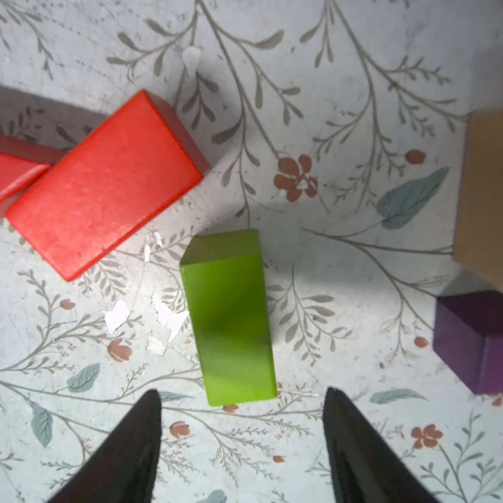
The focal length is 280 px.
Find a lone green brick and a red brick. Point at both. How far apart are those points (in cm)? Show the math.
Lone green brick: pixel (227, 317), depth ≈ 10.3 cm
Red brick: pixel (106, 182), depth ≈ 8.8 cm
Offset across the image ≈ 5.7 cm
Depth offset = 10.3 - 8.8 = 1.5 cm
Distance = √(offset across the image² + depth offset²) = √(5.7² + 1.5²) = 5.9 cm
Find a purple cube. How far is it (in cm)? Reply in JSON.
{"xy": [493, 344], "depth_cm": 11.1}
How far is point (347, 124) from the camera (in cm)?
11.2
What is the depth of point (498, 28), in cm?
10.3
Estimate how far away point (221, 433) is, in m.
0.161
